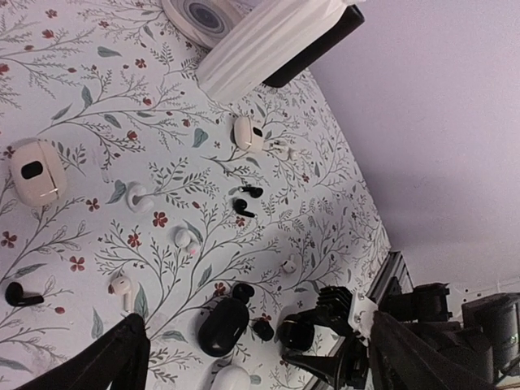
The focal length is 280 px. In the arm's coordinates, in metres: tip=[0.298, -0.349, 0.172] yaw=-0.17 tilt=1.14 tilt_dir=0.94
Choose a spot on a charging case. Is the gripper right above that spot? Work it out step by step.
Charging case: at (36, 168)
Spot straight below the gripper: (123, 320)
Error right in the picture: about -0.103 m
Error up in the picture: about 0.097 m
Picture right, in the arm's axes = (cos(yaw), sin(yaw)) = (cos(-0.17), sin(-0.17)) = (0.986, -0.169)
Picture up, in the arm's axes = (-sin(yaw), cos(yaw)) = (0.169, 0.986)
Move = error right * picture right + error up * picture up = -0.103 * (0.986, -0.169) + 0.097 * (0.169, 0.986) = (-0.085, 0.113) m
Target = tip + move = (0.298, -0.349) + (-0.085, 0.113) = (0.213, -0.236) m
Length of the move = sqrt((-0.085)^2 + 0.113^2) = 0.141 m
Lined up (within 0.02 m)? 0.141 >= 0.02, so no
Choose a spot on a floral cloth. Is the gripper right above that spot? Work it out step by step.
Floral cloth: at (98, 83)
Spot straight below the gripper: (123, 320)
Error right in the picture: about -0.087 m
Error up in the picture: about 0.227 m
Picture right, in the arm's axes = (cos(yaw), sin(yaw)) = (cos(-0.17), sin(-0.17)) = (0.986, -0.169)
Picture up, in the arm's axes = (-sin(yaw), cos(yaw)) = (0.169, 0.986)
Move = error right * picture right + error up * picture up = -0.087 * (0.986, -0.169) + 0.227 * (0.169, 0.986) = (-0.047, 0.239) m
Target = tip + move = (0.298, -0.349) + (-0.047, 0.239) = (0.251, -0.110) m
Length of the move = sqrt((-0.047)^2 + 0.239^2) = 0.244 m
Lined up (within 0.02 m)? 0.244 >= 0.02, so no
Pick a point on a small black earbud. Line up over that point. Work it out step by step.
Small black earbud: at (239, 205)
Spot straight below the gripper: (123, 320)
Error right in the picture: about 0.114 m
Error up in the picture: about 0.145 m
Picture right, in the arm's axes = (cos(yaw), sin(yaw)) = (cos(-0.17), sin(-0.17)) = (0.986, -0.169)
Picture up, in the arm's axes = (-sin(yaw), cos(yaw)) = (0.169, 0.986)
Move = error right * picture right + error up * picture up = 0.114 * (0.986, -0.169) + 0.145 * (0.169, 0.986) = (0.137, 0.124) m
Target = tip + move = (0.298, -0.349) + (0.137, 0.124) = (0.435, -0.225) m
Length of the move = sqrt(0.137^2 + 0.124^2) = 0.185 m
Lined up to begin with (within 0.02 m)? 0.185 >= 0.02, so no
